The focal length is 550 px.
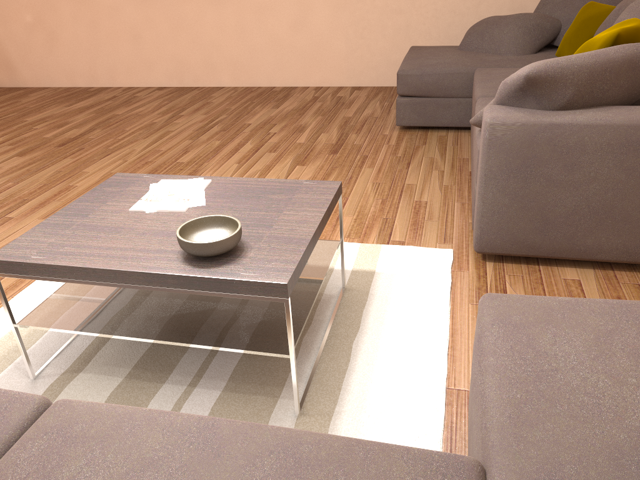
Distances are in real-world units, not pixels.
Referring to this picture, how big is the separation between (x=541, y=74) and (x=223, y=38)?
5.20 metres

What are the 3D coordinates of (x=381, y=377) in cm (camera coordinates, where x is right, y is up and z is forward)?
(23, -52, 211)

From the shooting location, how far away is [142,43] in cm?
707

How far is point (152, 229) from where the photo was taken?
2.09 meters

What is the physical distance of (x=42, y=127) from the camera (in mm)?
5721

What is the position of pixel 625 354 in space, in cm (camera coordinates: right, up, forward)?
(71, -27, 130)

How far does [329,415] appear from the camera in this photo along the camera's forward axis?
6.40 ft

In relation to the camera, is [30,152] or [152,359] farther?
[30,152]

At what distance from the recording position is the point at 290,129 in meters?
5.21

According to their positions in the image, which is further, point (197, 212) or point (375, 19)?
point (375, 19)

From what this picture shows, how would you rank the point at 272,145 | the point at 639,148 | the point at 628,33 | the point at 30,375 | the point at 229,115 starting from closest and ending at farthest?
the point at 30,375
the point at 639,148
the point at 628,33
the point at 272,145
the point at 229,115

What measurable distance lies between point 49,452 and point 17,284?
2029mm

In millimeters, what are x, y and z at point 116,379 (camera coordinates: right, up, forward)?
(-798, -548, 2175)

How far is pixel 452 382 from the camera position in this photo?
6.81ft

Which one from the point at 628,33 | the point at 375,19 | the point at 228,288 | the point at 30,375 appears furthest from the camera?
the point at 375,19

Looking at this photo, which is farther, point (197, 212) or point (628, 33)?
point (628, 33)

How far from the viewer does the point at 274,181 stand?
2468 millimetres

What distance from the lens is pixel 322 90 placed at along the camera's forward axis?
6571mm

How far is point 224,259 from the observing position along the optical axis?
6.08 feet

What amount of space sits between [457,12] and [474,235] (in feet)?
13.7

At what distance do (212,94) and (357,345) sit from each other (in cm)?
518

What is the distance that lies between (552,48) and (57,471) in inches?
206

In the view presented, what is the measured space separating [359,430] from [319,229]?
72 centimetres
